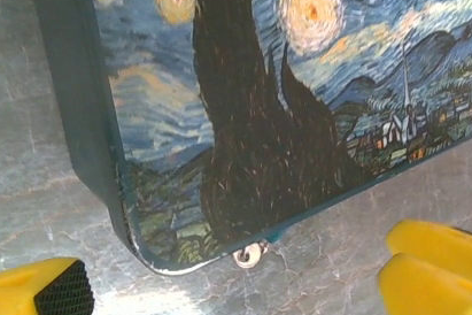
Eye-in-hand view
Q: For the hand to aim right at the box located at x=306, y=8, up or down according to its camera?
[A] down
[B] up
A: [B]
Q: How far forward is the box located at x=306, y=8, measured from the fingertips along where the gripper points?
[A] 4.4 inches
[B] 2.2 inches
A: [B]
